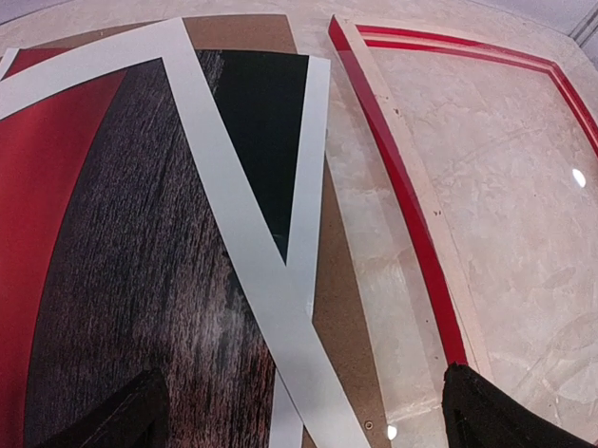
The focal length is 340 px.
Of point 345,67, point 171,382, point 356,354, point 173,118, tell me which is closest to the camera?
point 171,382

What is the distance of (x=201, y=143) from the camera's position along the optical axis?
0.641ft

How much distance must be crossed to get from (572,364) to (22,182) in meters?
0.417

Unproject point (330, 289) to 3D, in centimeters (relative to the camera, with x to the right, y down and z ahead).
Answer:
(1.7, 3.5, 17.5)

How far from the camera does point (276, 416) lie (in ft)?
0.479

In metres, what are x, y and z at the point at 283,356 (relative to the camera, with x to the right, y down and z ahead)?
(-0.008, 0.066, 0.158)

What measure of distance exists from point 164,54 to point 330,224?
18.0 centimetres

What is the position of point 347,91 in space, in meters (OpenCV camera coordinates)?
(0.036, -0.099, 0.237)

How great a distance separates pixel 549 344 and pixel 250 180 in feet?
0.784

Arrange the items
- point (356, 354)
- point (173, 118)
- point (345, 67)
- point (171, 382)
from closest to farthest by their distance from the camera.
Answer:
point (171, 382), point (356, 354), point (173, 118), point (345, 67)

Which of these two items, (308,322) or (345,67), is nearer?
(308,322)

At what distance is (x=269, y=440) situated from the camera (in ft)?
0.461

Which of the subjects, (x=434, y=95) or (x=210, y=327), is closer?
(x=210, y=327)

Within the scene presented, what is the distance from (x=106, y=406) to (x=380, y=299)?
14.8 centimetres

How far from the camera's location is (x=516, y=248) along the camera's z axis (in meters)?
0.212

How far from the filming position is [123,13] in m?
0.242

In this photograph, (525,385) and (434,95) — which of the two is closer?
(525,385)

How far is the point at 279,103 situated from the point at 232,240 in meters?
0.099

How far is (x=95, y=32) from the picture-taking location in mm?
224

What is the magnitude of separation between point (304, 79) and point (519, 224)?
196 millimetres

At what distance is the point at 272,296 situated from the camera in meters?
0.169

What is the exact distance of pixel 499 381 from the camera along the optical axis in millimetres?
172

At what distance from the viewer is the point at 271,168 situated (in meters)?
0.196
